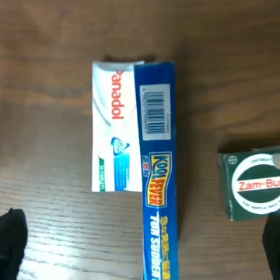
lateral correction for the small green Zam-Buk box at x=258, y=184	right
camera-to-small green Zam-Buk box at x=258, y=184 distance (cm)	23
